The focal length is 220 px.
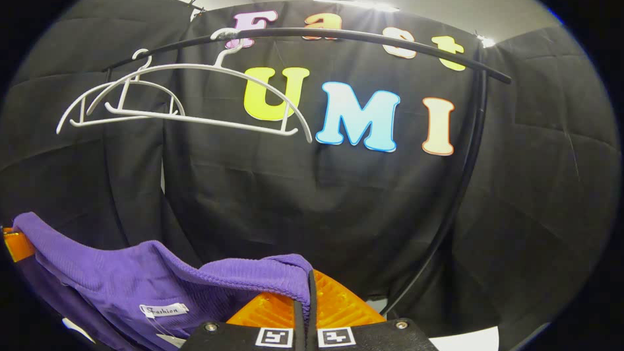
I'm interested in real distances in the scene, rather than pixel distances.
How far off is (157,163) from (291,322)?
46.10 inches

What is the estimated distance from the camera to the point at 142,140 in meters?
0.801

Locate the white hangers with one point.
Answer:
(179, 101)

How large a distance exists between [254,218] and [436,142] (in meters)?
1.011

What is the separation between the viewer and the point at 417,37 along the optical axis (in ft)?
2.765

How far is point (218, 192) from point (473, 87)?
1.568m

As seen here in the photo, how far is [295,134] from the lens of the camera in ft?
3.031

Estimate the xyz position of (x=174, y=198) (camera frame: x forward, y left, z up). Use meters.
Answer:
(0.999, 0.767, -0.144)

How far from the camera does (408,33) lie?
84.1 cm

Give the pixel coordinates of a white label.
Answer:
[163,310]

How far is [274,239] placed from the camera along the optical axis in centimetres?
98.9

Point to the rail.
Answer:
(343, 35)

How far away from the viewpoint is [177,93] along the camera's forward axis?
0.896 meters

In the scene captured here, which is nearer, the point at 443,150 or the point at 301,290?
the point at 301,290

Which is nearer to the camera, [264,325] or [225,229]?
[264,325]

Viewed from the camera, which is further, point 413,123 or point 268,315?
point 413,123

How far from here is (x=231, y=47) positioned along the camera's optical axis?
90.0 cm

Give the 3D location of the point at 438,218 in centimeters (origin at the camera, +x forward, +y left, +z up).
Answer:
(99.6, -70.0, -26.4)

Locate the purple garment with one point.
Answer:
(146, 276)

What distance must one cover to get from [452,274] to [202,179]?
1.382 meters

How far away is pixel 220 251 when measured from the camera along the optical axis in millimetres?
1055
